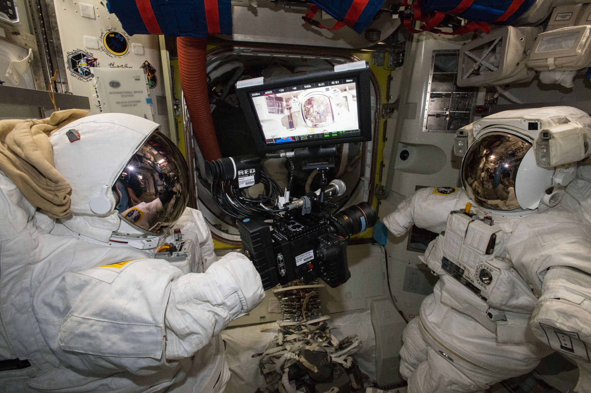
### From the viewpoint of this shot, is the display monitor near (x=308, y=107) under 1m away?
yes

### Given 1m, is the flexible hose near (x=198, y=94) nearer the camera than that?
yes

### What depth would a depth sensor at the camera report for the spot at pixel (x=566, y=35)?
0.590m

### The spot at pixel (x=151, y=49) or the spot at pixel (x=405, y=246), which one's closer?
the spot at pixel (x=151, y=49)

### Could you work out the distance between the display monitor near (x=308, y=107) and the spot at pixel (x=405, y=246)?
0.572m

### What depth does the camera see the spot at pixel (x=455, y=4) at?
0.644m

